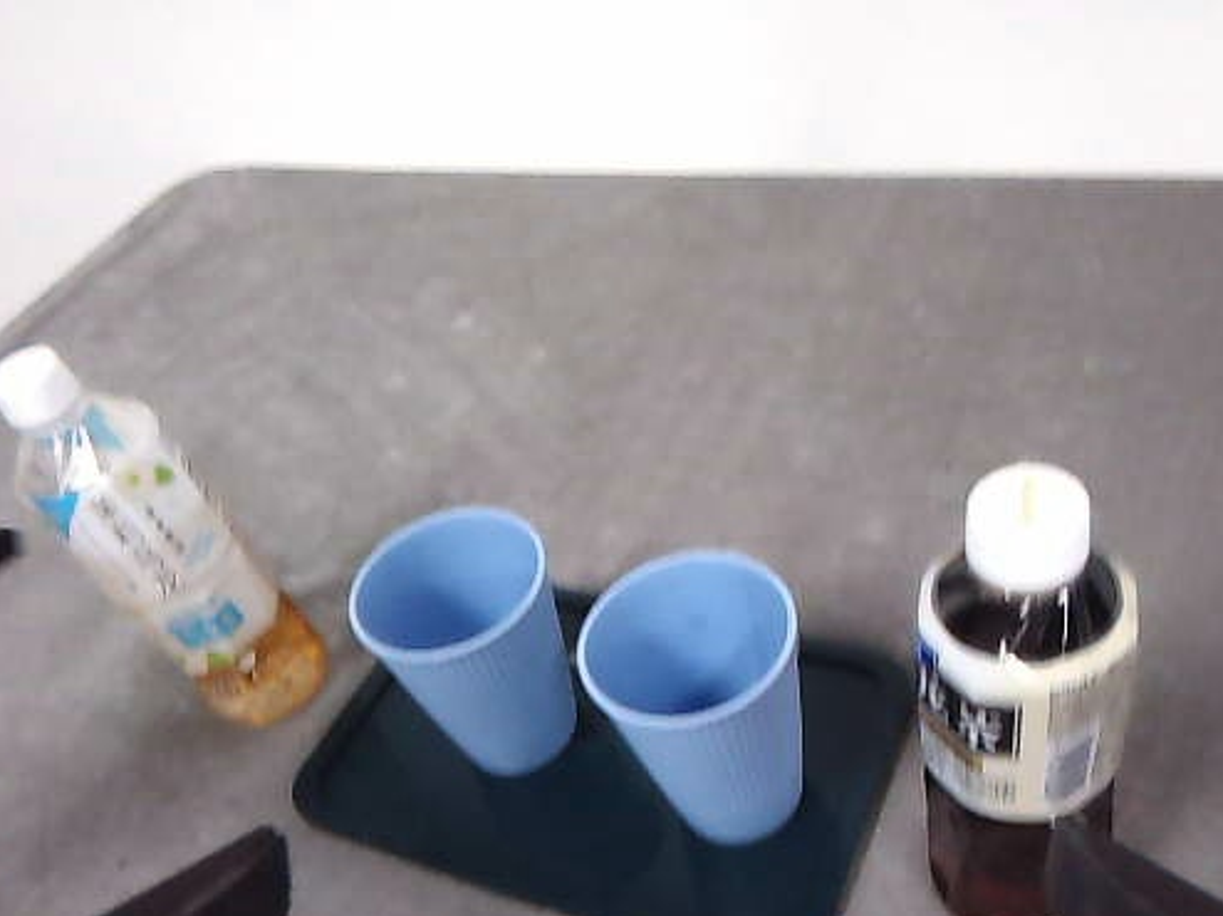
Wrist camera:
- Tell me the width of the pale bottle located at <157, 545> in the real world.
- Close to 5.8 cm.
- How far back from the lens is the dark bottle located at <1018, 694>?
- Close to 30.1 cm.
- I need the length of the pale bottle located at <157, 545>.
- It measures roughly 20.6 cm.
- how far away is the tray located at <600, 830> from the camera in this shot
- The tray located at <600, 830> sits about 48.3 cm away.
